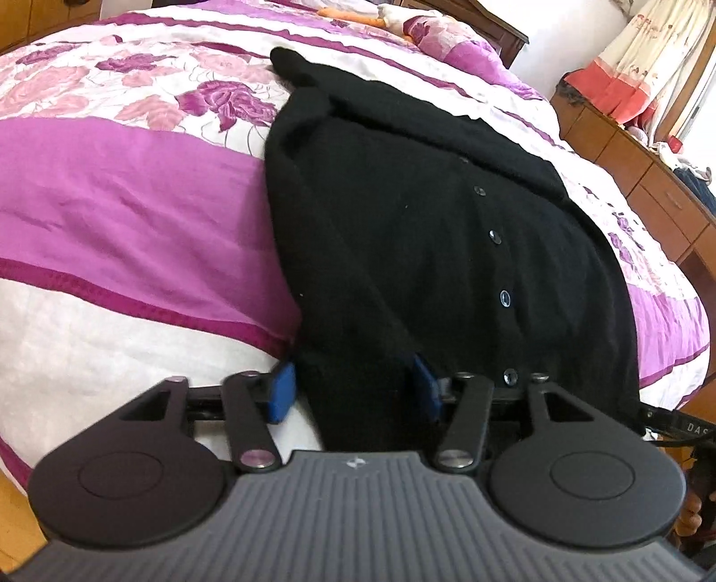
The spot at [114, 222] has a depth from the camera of 140 mm.
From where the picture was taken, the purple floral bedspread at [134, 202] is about 150 mm away.
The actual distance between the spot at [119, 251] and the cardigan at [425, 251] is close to 177 mm.
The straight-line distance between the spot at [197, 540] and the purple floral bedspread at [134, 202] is 171 mm.
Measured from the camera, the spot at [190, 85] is 233 mm away.
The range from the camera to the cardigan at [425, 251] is 208 mm.
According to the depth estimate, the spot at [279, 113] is 232 mm from the camera.
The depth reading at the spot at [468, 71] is 1007 mm.
